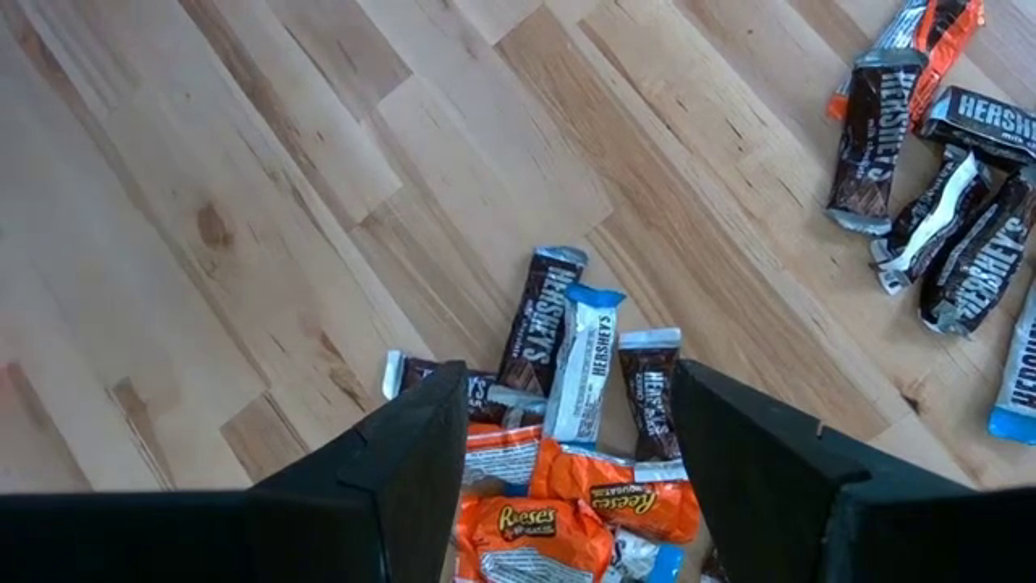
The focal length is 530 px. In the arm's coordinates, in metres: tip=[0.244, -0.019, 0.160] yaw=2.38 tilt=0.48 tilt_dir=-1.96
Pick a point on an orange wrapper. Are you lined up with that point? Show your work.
Orange wrapper: at (541, 540)
Going straight down, the gripper lands at: (607, 358)
Offset right in the image ≈ -0.032 m
Offset up in the image ≈ -0.086 m
Image right, in the arm's axes = (cos(yaw), sin(yaw)) = (cos(2.38), sin(2.38)) = (-0.724, 0.690)
Image up, in the arm's axes = (-sin(yaw), cos(yaw)) = (-0.690, -0.724)
Move = offset right × image right + offset up × image up = -0.032 × (-0.724, 0.690) + (-0.086) × (-0.690, -0.724) = (0.083, 0.040) m
Target = tip + move = (0.244, -0.019) + (0.083, 0.040) = (0.327, 0.021) m
Length of the move = √(0.083² + 0.040²) = 0.092 m
Lined up (within 0.02 m)? 0.092 ≥ 0.02, so no
